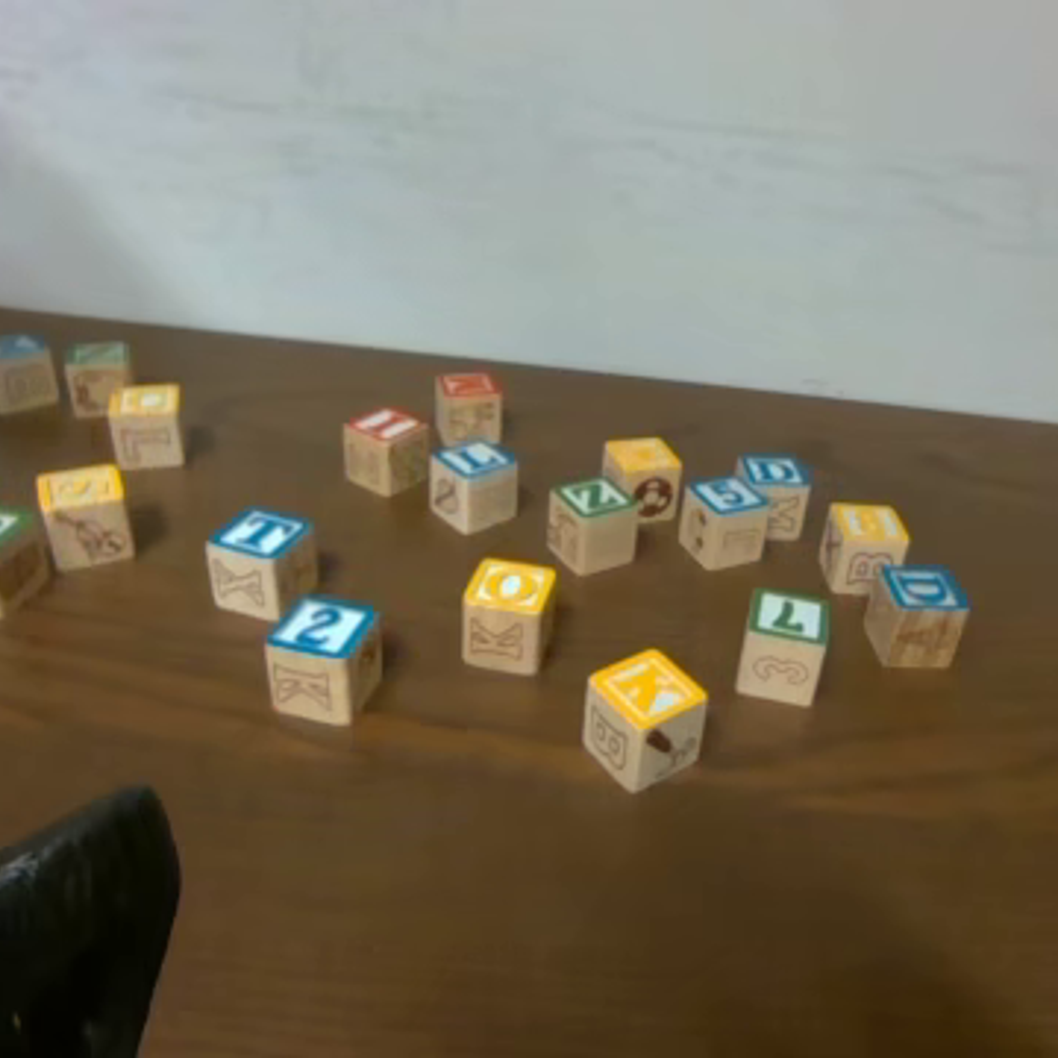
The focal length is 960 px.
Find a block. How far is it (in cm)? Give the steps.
Pixel: (645, 703)
Edge pixels: (596, 673), (685, 762)
Span in pixels = sqrt((685 - 596)^2 + (762 - 673)^2) = 126 px
Actual span ≈ 4.3 cm
Depth = focal length * actual span / span in pixels = 960 * 4.3 / 126 = 32.8 cm
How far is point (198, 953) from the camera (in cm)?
25.5
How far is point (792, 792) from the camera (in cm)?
32.5
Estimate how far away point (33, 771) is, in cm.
30.1
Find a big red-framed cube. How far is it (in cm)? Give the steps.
Pixel: (383, 439)
Edge pixels: (386, 409), (386, 495)
Span in pixels = 495 - 409 = 86 px
Actual span ≈ 4.2 cm
Depth = focal length * actual span / span in pixels = 960 * 4.2 / 86 = 46.9 cm
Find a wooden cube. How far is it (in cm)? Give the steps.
Pixel: (324, 642)
Edge pixels: (323, 598), (323, 721)
Span in pixels = 721 - 598 = 123 px
Actual span ≈ 4.3 cm
Depth = focal length * actual span / span in pixels = 960 * 4.3 / 123 = 33.6 cm
